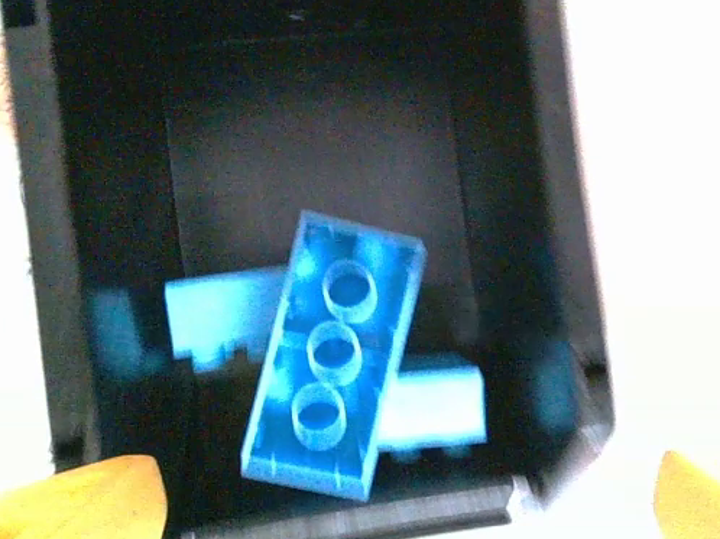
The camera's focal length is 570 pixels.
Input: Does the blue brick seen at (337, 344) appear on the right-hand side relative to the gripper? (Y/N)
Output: N
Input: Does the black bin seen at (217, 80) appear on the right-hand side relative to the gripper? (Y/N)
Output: N
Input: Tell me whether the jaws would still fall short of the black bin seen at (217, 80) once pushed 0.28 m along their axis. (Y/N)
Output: N
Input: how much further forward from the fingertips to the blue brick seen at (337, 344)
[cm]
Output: 5.5
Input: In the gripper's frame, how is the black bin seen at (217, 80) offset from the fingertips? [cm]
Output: left: 6.4, up: 4.7, forward: 13.1
